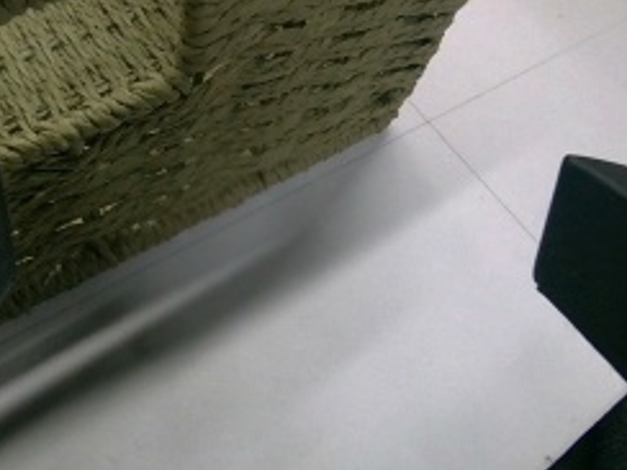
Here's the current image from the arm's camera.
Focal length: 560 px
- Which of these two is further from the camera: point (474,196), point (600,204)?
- Point (474,196)
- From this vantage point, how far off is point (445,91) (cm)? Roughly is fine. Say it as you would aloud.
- Twenty-two centimetres
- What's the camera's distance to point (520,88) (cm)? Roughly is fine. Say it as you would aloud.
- Twenty-three centimetres
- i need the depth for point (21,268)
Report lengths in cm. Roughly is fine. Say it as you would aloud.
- Thirteen centimetres
